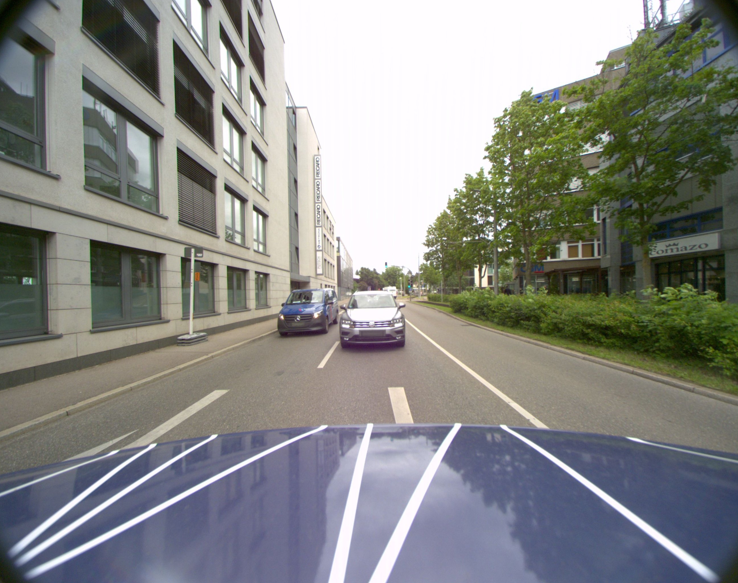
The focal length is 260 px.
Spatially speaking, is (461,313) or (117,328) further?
(461,313)

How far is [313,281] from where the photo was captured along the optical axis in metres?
27.4

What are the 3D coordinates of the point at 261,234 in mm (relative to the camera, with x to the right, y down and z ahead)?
(-6507, -3474, 15833)

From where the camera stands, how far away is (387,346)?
6.82 meters

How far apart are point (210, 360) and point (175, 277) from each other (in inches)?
127

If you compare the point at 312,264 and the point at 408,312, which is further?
the point at 312,264

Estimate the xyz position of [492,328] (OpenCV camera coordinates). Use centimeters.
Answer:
(544, 160, 1137)

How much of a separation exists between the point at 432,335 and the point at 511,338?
2.77 meters

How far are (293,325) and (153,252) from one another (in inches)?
182

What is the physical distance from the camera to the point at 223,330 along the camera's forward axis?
35.1 feet

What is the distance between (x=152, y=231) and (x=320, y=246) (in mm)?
22115

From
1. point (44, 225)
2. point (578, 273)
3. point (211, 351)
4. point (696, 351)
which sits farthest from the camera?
point (578, 273)

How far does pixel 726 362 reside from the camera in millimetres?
4048

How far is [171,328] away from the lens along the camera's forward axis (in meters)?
7.97

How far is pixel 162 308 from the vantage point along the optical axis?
25.5 feet

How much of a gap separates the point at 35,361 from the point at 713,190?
76.4 ft

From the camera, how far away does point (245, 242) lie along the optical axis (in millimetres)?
13184

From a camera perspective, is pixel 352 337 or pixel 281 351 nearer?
pixel 352 337

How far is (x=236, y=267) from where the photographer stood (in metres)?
11.9

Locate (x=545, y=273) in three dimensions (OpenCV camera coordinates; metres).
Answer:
(17.84, -1.79, 26.14)

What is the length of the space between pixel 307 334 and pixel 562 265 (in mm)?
26873

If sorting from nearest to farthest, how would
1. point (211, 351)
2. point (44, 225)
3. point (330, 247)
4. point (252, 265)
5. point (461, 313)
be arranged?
point (44, 225), point (211, 351), point (252, 265), point (461, 313), point (330, 247)

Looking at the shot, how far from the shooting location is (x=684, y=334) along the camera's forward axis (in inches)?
176
